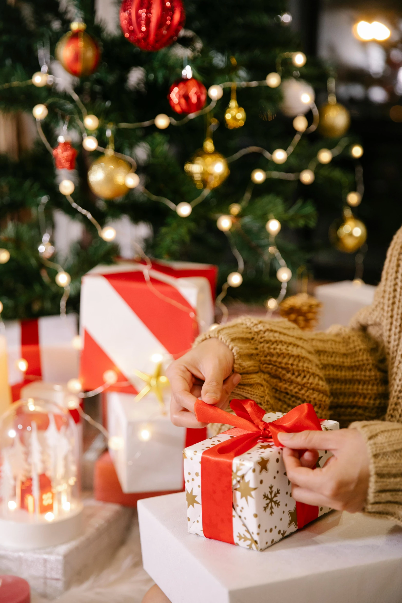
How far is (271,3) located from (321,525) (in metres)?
1.04

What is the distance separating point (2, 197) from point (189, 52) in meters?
0.54

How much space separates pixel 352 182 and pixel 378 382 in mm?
727

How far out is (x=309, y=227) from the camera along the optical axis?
2.00 m

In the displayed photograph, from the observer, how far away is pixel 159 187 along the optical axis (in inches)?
45.5

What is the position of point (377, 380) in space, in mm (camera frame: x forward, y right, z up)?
(756, 242, -108)

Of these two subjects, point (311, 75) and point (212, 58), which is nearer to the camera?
point (212, 58)

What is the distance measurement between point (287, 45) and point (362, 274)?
0.85 meters

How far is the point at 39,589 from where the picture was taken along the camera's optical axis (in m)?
0.84

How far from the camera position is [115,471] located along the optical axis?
1040mm

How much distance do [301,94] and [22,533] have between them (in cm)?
103

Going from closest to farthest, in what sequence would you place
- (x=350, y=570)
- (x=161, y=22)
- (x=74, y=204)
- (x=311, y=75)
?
(x=350, y=570) < (x=161, y=22) < (x=74, y=204) < (x=311, y=75)

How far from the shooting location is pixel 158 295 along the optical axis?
3.41 ft

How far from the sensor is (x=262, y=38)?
1221 mm

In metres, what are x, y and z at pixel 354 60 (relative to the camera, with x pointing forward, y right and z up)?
(1.70, 0.47, 0.74)

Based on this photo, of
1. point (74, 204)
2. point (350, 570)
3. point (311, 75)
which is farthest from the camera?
point (311, 75)

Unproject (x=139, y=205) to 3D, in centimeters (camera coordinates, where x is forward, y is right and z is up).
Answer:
(123, -14, 21)

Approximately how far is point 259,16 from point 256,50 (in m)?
0.08

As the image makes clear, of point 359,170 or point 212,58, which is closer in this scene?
point 212,58

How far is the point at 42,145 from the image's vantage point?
1257 millimetres

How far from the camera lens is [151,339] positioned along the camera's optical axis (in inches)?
41.7

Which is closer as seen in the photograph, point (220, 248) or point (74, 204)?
point (74, 204)

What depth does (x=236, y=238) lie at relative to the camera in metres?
1.23
